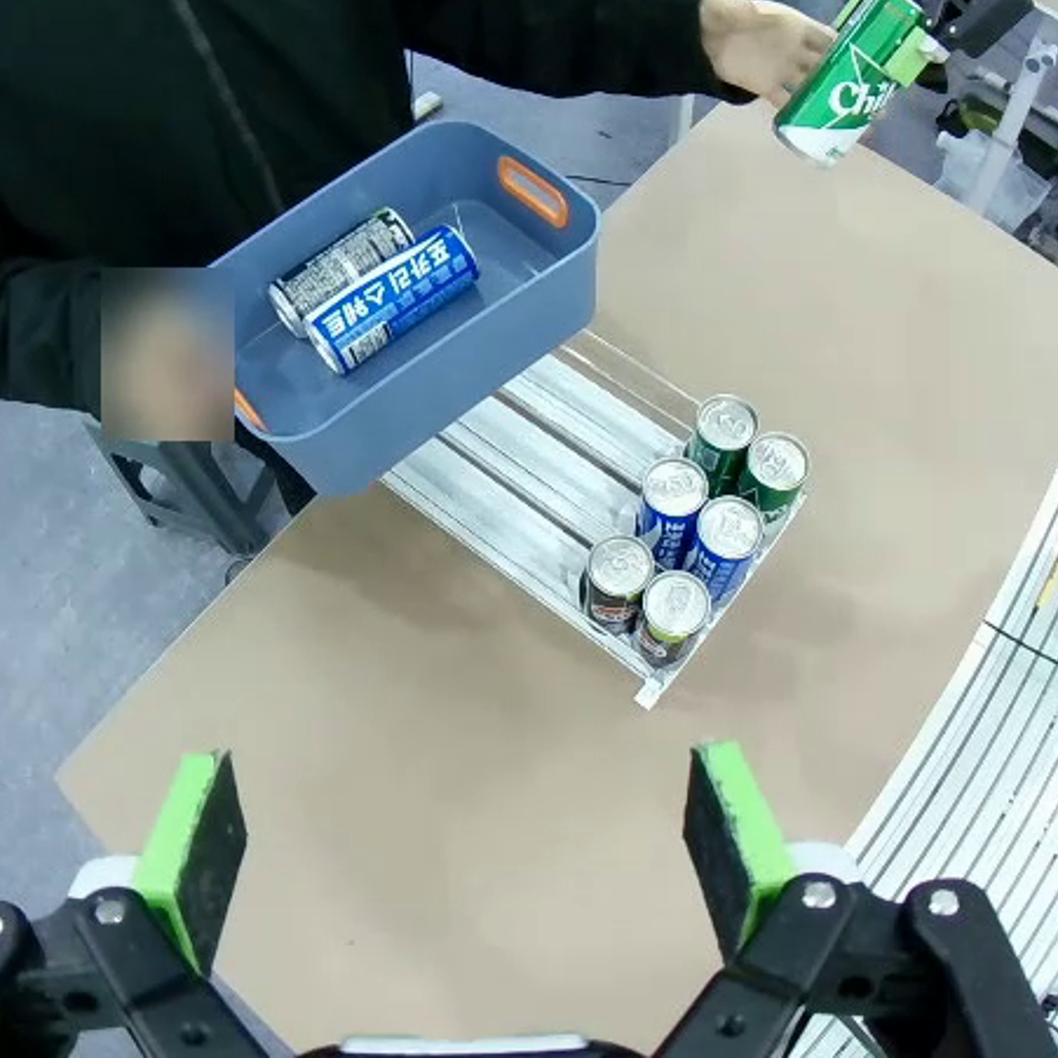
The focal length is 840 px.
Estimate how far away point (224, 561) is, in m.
1.809
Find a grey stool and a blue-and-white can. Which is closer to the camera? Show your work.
Grey stool: pixel (209, 507), depth: about 162.6 cm
Blue-and-white can: pixel (402, 294), depth: about 61.1 cm
Depths: 61.1 < 162.6
Closer to the camera: blue-and-white can
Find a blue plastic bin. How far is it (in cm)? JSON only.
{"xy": [346, 430], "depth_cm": 54.9}
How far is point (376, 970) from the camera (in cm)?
64.2
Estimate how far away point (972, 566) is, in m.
0.725
